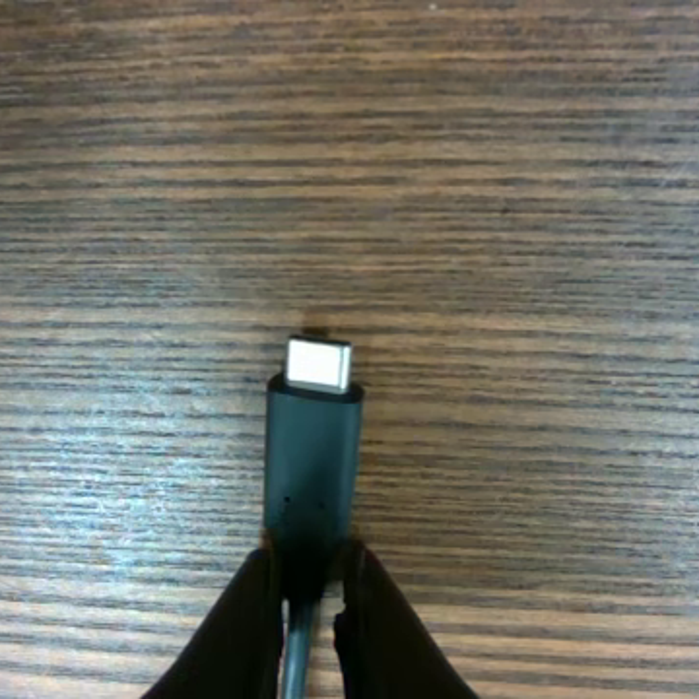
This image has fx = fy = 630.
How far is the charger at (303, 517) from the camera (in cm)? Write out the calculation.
True size: about 1.2 cm
Edges: (264, 516), (349, 519)
Size in pixels = sqrt((349 - 264)^2 + (519 - 516)^2) = 85 px
Depth = focal length * true size / size in pixels = 630 * 1.2 / 85 = 8.9 cm
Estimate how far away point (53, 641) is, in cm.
10.8
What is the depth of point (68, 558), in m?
0.10
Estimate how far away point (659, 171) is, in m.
0.07
